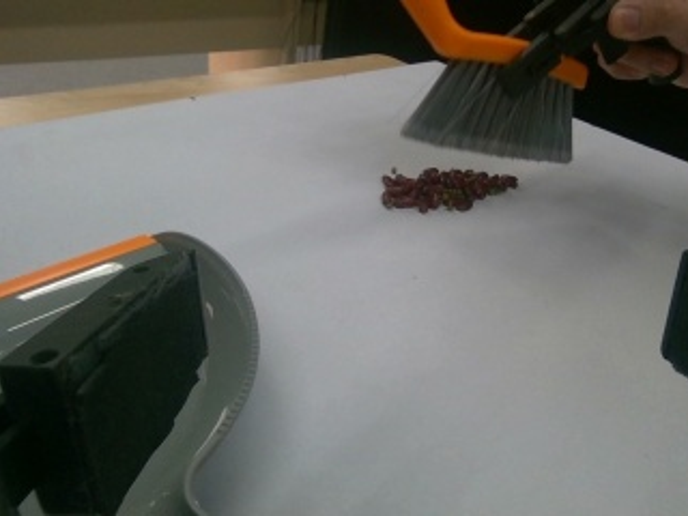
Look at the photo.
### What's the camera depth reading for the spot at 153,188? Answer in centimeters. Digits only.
31.2

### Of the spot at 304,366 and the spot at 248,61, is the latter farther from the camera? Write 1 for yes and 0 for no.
1

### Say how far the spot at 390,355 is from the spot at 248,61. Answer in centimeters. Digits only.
175.3

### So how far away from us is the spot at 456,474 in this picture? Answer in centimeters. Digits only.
18.0

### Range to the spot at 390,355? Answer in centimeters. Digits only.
22.5

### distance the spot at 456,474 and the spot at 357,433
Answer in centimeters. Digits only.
4.2

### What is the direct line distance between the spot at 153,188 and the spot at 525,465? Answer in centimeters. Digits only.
26.8

